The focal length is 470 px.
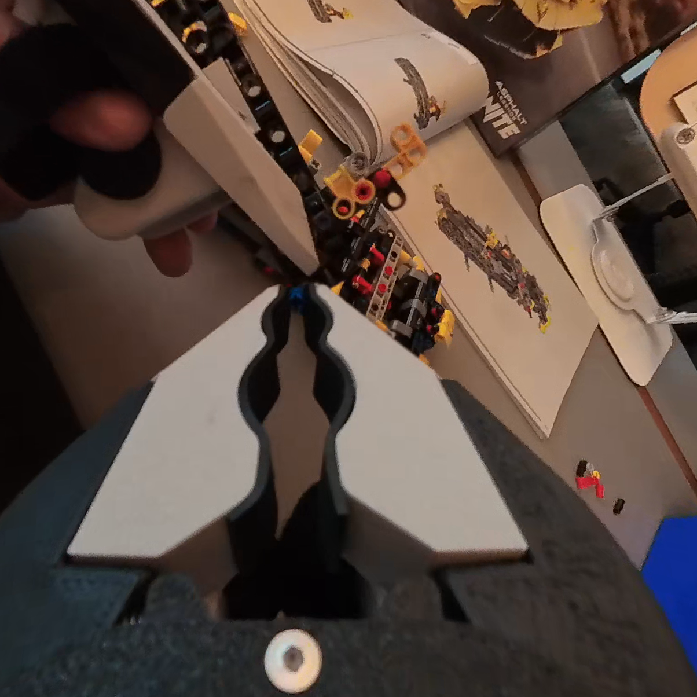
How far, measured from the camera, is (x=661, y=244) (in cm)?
223.7

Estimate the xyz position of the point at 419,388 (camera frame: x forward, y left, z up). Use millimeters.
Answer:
(95, -13, -8)

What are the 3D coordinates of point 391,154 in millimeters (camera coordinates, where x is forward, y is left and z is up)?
(355, -30, 147)

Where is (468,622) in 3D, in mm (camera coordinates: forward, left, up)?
(60, -14, -33)

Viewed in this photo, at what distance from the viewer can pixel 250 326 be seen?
110mm

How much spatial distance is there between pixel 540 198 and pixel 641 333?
0.195 m

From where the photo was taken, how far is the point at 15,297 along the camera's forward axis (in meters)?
0.179

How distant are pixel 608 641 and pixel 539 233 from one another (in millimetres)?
495

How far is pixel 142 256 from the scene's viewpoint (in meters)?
0.232

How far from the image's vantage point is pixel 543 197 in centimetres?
53.9

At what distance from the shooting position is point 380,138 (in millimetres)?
332

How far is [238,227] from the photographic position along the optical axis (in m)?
0.265

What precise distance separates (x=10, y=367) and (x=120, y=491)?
0.137 m

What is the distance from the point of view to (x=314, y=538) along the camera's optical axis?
0.217m

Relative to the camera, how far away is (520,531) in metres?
0.070
